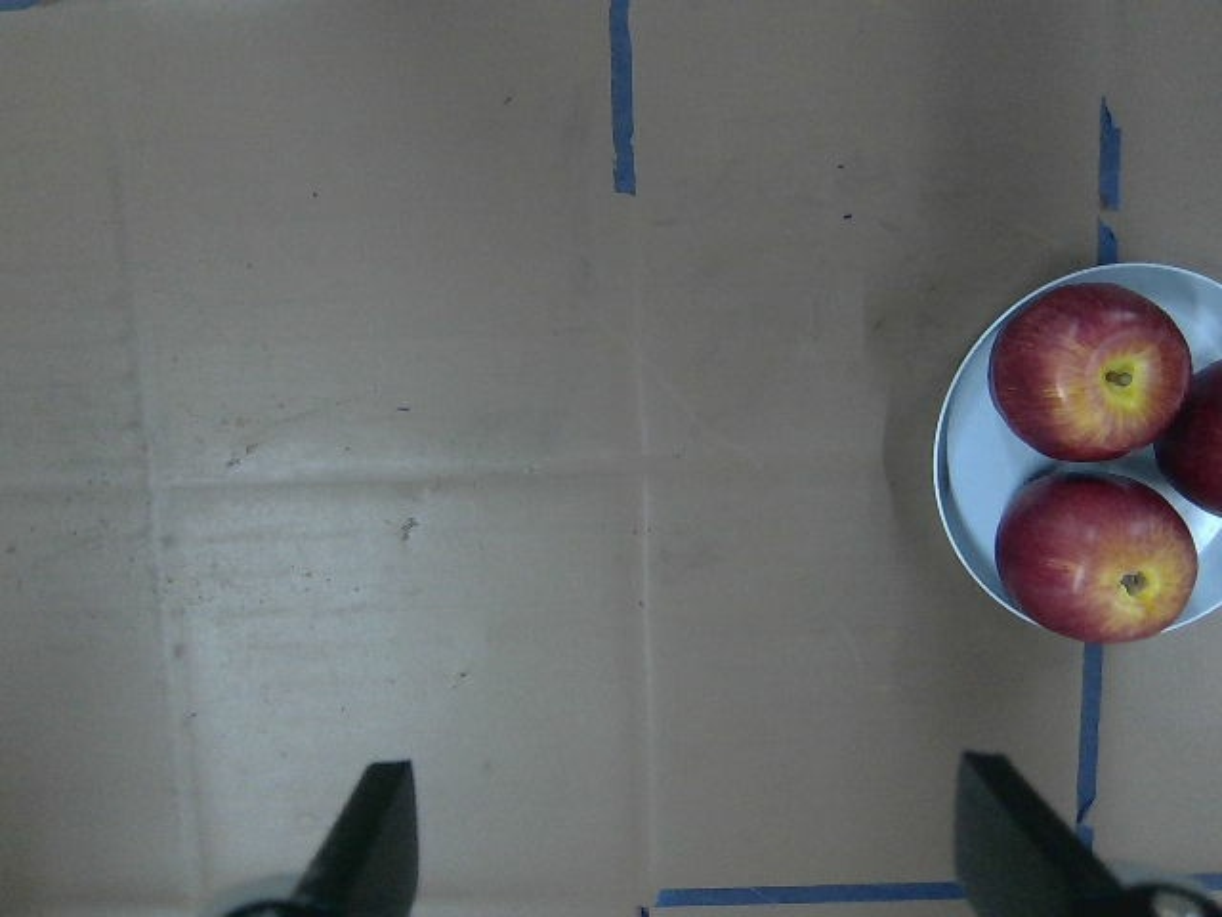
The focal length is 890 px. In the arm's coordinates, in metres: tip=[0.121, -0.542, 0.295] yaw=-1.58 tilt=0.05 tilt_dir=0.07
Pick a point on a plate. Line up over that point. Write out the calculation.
Plate: at (982, 463)
Spot straight below the gripper: (646, 540)
Error right in the picture ≈ 0.167 m
Error up in the picture ≈ 0.037 m
Picture right, in the arm's axes = (cos(yaw), sin(yaw)) = (cos(-1.58), sin(-1.58)) = (-0.009, -1.000)
Picture up, in the arm's axes = (-sin(yaw), cos(yaw)) = (1.000, -0.009)
Move = error right × picture right + error up × picture up = 0.167 × (-0.009, -1.000) + 0.037 × (1.000, -0.009) = (0.035, -0.167) m
Goal = tip + move = (0.121, -0.542) + (0.035, -0.167) = (0.156, -0.709) m
Length of the move = √(0.035² + (-0.167)²) = 0.171 m
Already lined up (within 0.02 m)? 0.171 ≥ 0.02, so no
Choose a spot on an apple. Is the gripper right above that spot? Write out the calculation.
Apple: at (1093, 363)
Spot straight below the gripper: (646, 540)
Error right in the picture ≈ 0.187 m
Error up in the picture ≈ 0.082 m
Picture right, in the arm's axes = (cos(yaw), sin(yaw)) = (cos(-1.58), sin(-1.58)) = (-0.009, -1.000)
Picture up, in the arm's axes = (-sin(yaw), cos(yaw)) = (1.000, -0.009)
Move = error right × picture right + error up × picture up = 0.187 × (-0.009, -1.000) + 0.082 × (1.000, -0.009) = (0.080, -0.188) m
Goal = tip + move = (0.121, -0.542) + (0.080, -0.188) = (0.201, -0.730) m
Length of the move = √(0.080² + (-0.188)²) = 0.204 m
Lined up (within 0.02 m)? 0.204 ≥ 0.02, so no
